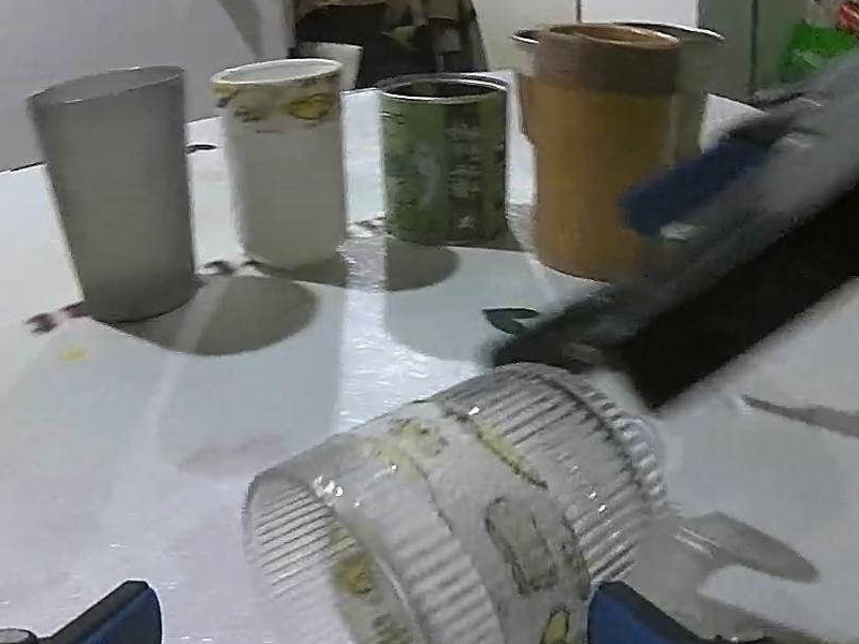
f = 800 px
Prompt: Facing the camera, which way do I nudge the tan cup so it gets nearer the grey tumbler, my right or left?
Response: right

Prompt: For an observer opposite the camera and looking at it, does the grey tumbler appear to the right of the white mug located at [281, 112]?
Response: yes

Prompt: If the tan cup were pushed a little toward the right edge of the frame, would it get farther from the centre?
Response: yes

Prompt: To centre the white mug in the photo, should the camera be panned right or left?
Response: left

